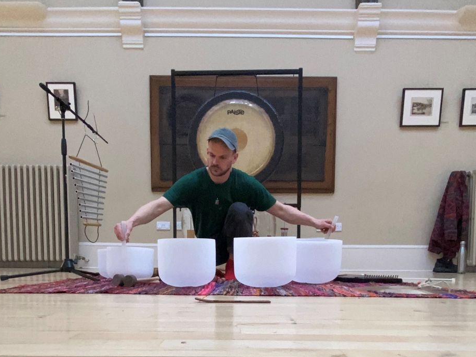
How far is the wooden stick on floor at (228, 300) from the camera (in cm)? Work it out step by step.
Opposite edges: (195, 299), (270, 302)
Real size ≈ 26.7 cm
Apparent size = √((270 - 195)² + (302 - 299)²) = 75 px
Focal length ≈ 460 px
Depth = focal length × real size / apparent size = 460 × 26.7 / 75 = 163.8 cm
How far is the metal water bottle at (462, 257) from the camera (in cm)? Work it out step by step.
Opposite edges: (462, 241), (461, 273)
Real size ≈ 23.9 cm
Apparent size = √((462 - 461)² + (273 - 241)²) = 32 px
Depth = focal length × real size / apparent size = 460 × 23.9 / 32 = 343.6 cm
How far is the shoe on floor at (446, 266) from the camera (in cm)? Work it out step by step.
Opposite edges: (433, 267), (457, 267)
Real size ≈ 18.0 cm
Apparent size = 457 - 433 = 24 px
Depth = focal length × real size / apparent size = 460 × 18.0 / 24 = 345.0 cm
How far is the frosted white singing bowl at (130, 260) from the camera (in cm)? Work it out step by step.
Opposite edges: (99, 271), (153, 273)
Real size ≈ 23.7 cm
Apparent size = √((153 - 99)² + (273 - 271)²) = 54 px
Depth = focal length × real size / apparent size = 460 × 23.7 / 54 = 201.9 cm
